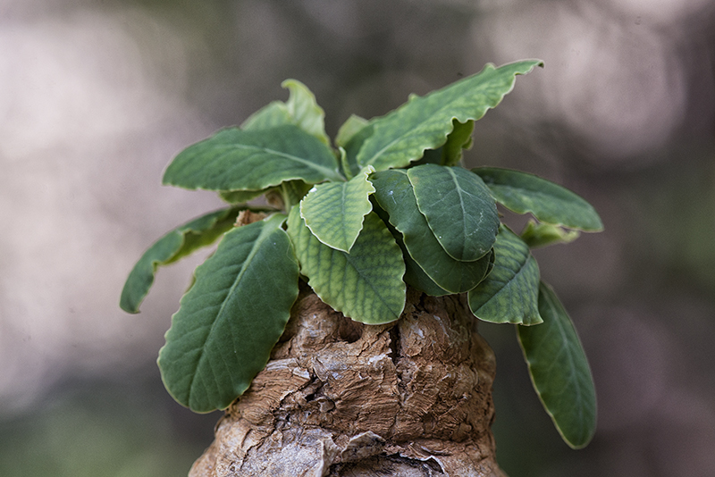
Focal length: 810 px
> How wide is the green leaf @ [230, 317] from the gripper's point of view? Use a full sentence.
A grasp on the green leaf @ [230, 317] requires a jaw opening of about 31 mm.
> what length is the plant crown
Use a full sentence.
Lengthwise, the plant crown comes in at around 141 mm.
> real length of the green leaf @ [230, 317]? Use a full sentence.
Physically, the green leaf @ [230, 317] is about 65 mm in length.
